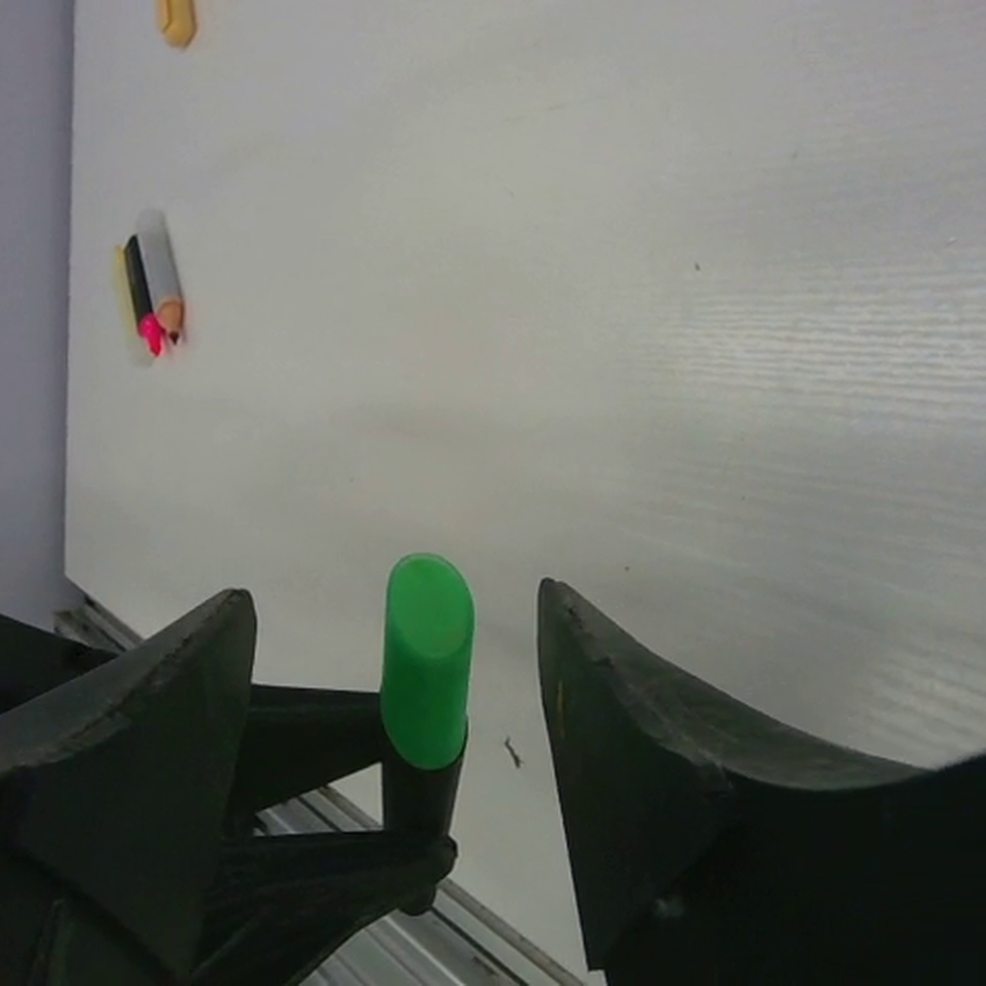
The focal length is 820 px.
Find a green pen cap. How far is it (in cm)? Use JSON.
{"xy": [430, 604], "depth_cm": 14.4}
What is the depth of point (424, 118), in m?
0.341
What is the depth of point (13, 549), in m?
0.728
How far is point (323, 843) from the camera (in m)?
0.164
